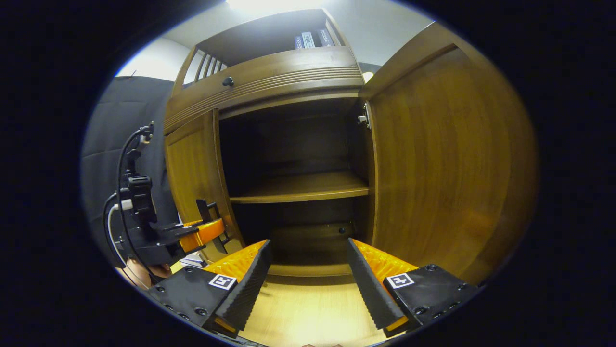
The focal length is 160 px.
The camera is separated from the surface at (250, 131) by 0.586 m.
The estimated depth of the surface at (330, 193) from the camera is 0.295 m.
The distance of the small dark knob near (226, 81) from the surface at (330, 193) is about 0.350 m.
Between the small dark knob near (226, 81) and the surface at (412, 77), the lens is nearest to the surface at (412, 77).
